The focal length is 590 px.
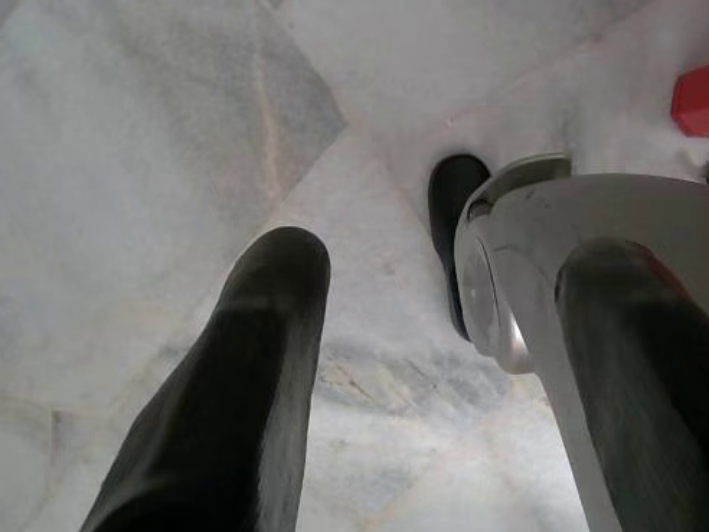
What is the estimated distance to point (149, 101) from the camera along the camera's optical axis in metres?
0.602

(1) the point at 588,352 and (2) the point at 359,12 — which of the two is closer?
(1) the point at 588,352

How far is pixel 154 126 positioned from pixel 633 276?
1.952 feet

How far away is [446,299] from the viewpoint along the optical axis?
0.613 m

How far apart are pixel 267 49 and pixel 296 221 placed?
0.173 metres

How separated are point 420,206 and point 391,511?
351 mm

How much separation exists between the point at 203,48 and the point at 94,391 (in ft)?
1.296

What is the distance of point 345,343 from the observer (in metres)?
0.636

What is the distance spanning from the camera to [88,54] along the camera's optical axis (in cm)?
59.8

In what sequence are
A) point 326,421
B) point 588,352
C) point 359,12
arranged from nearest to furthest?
point 588,352, point 359,12, point 326,421

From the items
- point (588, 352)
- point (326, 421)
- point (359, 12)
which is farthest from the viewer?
point (326, 421)

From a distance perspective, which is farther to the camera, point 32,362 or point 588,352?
point 32,362

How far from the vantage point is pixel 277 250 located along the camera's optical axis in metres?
0.095

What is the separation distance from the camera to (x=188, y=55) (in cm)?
58.7

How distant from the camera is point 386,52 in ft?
1.853

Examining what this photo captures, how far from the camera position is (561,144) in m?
0.567

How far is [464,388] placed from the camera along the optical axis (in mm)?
632

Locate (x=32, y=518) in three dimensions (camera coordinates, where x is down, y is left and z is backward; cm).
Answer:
(29.6, 37.6, -72.6)

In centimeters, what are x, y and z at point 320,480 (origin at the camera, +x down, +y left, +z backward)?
(24.3, 3.7, -67.6)

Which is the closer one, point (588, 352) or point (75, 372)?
point (588, 352)

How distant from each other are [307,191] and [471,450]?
0.337 m

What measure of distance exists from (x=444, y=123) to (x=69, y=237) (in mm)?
413

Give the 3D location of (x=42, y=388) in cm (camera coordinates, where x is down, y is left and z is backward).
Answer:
(13.6, 34.8, -68.6)
